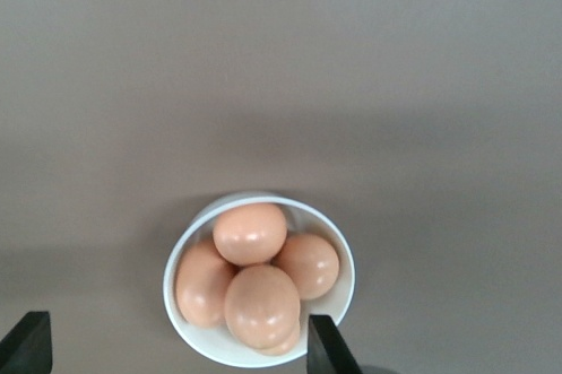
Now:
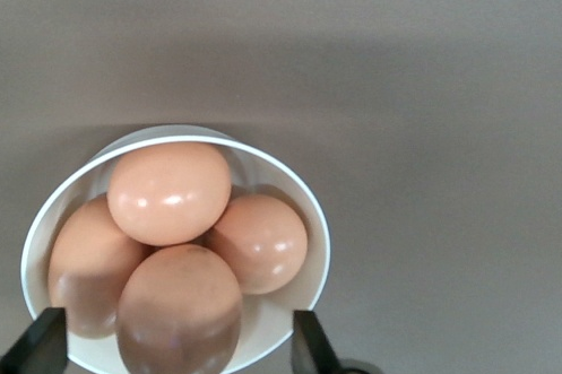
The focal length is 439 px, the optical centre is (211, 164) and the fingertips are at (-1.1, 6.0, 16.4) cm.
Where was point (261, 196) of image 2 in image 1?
[307, 234]
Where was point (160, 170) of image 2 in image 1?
[243, 219]
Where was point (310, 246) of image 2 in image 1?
[341, 267]
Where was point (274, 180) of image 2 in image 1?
[314, 224]
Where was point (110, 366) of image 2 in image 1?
[217, 349]
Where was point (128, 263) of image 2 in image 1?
[226, 278]
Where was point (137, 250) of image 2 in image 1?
[232, 269]
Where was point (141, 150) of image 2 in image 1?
[231, 210]
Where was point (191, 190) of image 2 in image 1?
[263, 231]
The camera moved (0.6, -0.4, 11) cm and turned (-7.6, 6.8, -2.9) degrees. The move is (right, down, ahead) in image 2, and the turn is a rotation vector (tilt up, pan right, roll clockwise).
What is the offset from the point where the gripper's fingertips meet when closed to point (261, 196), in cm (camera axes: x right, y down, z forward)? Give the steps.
Match in image 1: (307, 234)
Lens distortion: small
Corrected for the turn = (307, 234) rotated by (7.6, -6.8, 2.9) degrees = (251, 178)
Shift in y = 178 - 196 = -18 px
Pixels from centre = 178 - 164 = 14 px
Depth = (focal length × move down - pixels from centre × move ahead) / shift = (439 × (-0.4) - 14 × 11) / (-18) = (-175.6 - 154) / (-18) = -329.6 / (-18) = 18.3 cm
Right of the camera = (x - centre x) × depth / focal length = (261 - 211) × 18.3 / 439 = 2.1 cm
Down from the camera = (y - centre y) × depth / focal length = (196 - 164) × 18.3 / 439 = 1.3 cm
Offset = (right, down, depth) - fingertips = (2.1, 1.3, 18.3) - (-1.1, 6.0, 16.4) = (3.2, -4.7, 1.9) cm
Between the fingers? no
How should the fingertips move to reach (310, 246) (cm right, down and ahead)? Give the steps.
Match in image 1: (341, 267)
Lens distortion: small
Corrected for the turn = (341, 267) rotated by (7.6, -6.8, 2.9) degrees = (280, 210)
Shift in y = 210 - 246 = -36 px
Pixels from centre = 210 - 164 = 46 px
Depth = (focal length × move down - pixels from centre × move ahead) / shift = (439 × (-0.4) - 46 × 11) / (-36) = (-175.6 - 506) / (-36) = -681.6 / (-36) = 18.9 cm
Right of the camera = (x - centre x) × depth / focal length = (310 - 211) × 18.9 / 439 = 4.3 cm
Down from the camera = (y - centre y) × depth / focal length = (246 - 164) × 18.9 / 439 = 3.5 cm
Offset = (right, down, depth) - fingertips = (4.3, 3.5, 18.9) - (-1.1, 6.0, 16.4) = (5.4, -2.5, 2.5) cm
Between the fingers? no
